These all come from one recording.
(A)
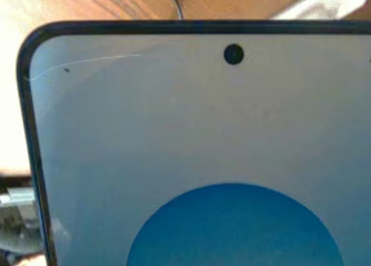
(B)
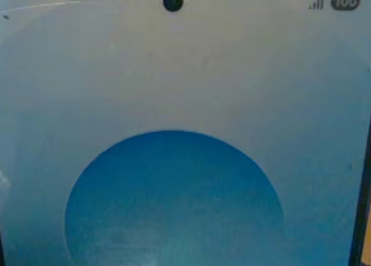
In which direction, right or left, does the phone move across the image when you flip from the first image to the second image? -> left
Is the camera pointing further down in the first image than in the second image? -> no
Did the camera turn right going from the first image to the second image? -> yes
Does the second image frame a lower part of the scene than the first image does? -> yes
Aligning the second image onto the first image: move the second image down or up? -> down
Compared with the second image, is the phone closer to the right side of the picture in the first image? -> yes
